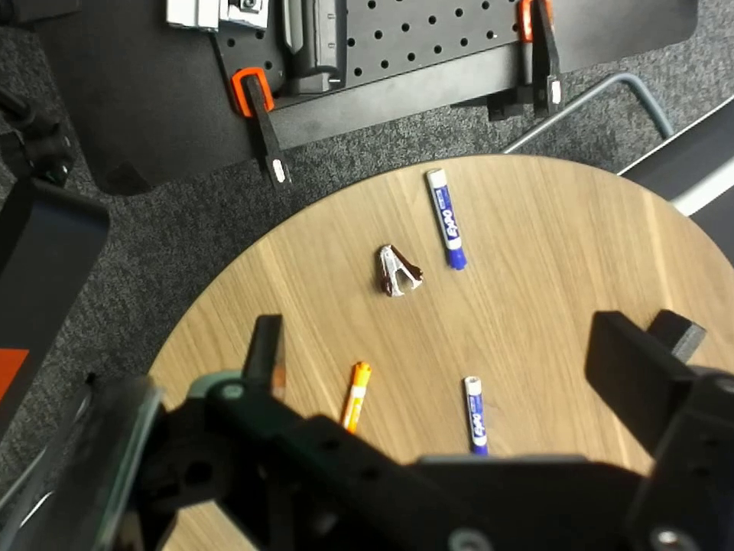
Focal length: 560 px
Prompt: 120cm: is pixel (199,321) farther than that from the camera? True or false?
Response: False.

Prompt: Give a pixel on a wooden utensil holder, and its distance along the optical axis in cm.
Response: The camera can't see the wooden utensil holder from here.

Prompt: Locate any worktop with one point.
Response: (538,298)

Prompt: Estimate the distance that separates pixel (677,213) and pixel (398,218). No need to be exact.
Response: Around 36cm.

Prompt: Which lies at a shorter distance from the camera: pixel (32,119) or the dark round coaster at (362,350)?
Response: The camera can't see the dark round coaster from here.

